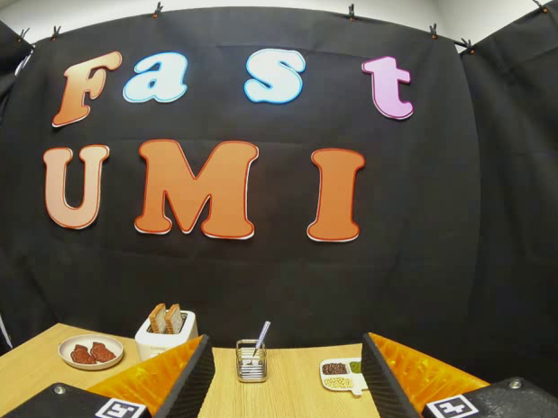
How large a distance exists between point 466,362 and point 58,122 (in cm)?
175.0

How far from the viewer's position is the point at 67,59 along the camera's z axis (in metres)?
0.828

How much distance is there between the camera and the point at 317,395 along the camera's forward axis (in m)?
0.508

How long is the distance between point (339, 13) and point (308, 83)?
42.5 cm

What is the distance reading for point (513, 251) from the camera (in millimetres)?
686

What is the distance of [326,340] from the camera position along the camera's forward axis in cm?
76.1

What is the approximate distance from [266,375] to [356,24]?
1273 mm

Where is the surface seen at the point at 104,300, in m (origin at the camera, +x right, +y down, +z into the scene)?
(-0.552, 0.322, 0.768)

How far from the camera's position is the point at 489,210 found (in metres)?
0.794

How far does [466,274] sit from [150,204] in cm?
98.5

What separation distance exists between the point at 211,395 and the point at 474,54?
1.524m

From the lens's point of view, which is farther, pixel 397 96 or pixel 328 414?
pixel 397 96

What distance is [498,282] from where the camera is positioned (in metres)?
0.718

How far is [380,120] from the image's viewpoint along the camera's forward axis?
81.6 centimetres

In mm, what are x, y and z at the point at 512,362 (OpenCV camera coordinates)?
(718, 538, 565)

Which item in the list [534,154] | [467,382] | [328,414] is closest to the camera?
[467,382]

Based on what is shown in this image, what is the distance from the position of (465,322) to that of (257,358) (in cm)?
71.2

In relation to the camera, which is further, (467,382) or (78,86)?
(78,86)

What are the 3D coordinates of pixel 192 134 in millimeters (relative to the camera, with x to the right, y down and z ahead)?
(-248, -245, 798)

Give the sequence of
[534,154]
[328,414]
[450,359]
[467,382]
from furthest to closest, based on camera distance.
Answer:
[450,359], [534,154], [328,414], [467,382]

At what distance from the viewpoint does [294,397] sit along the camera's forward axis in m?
0.501

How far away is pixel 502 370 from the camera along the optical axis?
585 millimetres

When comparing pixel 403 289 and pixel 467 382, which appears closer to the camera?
pixel 467 382
